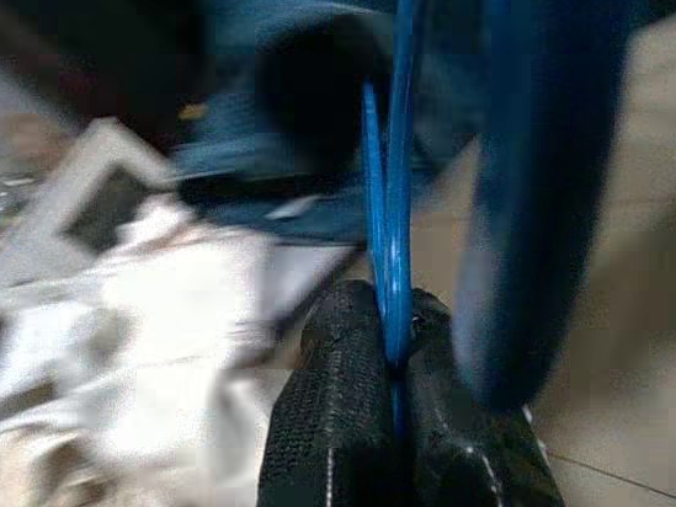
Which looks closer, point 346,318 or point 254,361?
point 346,318

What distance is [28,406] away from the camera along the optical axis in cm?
32.9

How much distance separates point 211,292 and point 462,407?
0.306m

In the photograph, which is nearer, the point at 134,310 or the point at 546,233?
the point at 546,233

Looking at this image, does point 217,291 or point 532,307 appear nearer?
point 532,307

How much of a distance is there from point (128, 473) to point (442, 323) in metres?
0.301

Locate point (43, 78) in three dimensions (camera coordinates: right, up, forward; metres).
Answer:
(-0.495, 0.295, 0.844)

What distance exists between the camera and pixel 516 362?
0.060 m

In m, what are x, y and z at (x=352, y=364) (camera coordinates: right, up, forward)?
(0.002, -0.015, 0.066)

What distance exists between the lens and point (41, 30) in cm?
80.8

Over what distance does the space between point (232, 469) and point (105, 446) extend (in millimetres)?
95

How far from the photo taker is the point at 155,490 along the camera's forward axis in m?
0.302

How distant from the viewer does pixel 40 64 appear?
837 millimetres

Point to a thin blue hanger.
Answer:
[390,222]

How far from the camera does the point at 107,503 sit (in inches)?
11.48

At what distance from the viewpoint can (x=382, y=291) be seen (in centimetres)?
7.9

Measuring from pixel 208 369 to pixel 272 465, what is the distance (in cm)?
22.5

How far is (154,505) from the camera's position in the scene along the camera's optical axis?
0.983 ft
